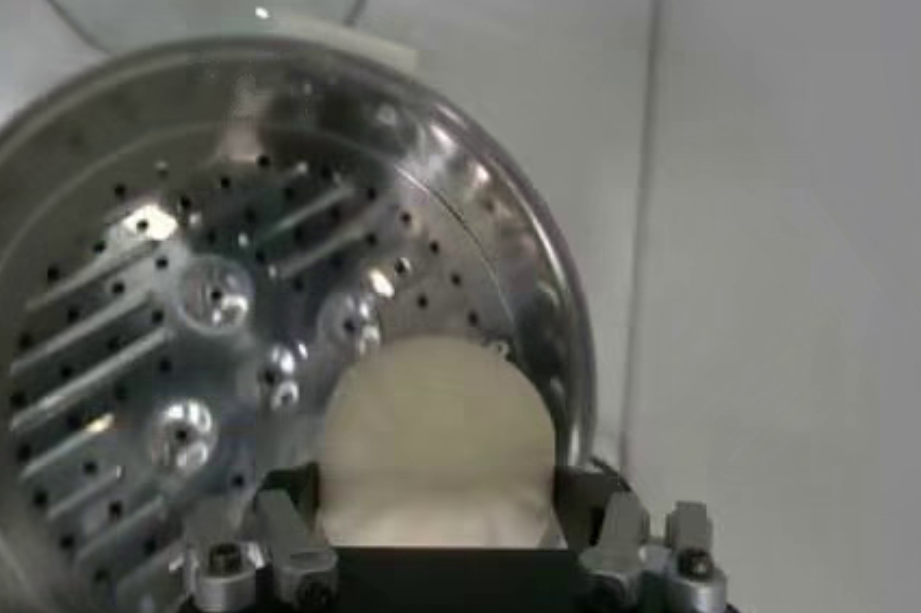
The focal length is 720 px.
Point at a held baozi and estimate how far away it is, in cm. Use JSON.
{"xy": [432, 432], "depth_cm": 23.2}
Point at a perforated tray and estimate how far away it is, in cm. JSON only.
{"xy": [135, 345], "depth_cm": 35.8}
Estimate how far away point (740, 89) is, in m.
0.55
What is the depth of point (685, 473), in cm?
50.3
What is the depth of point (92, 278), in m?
0.36
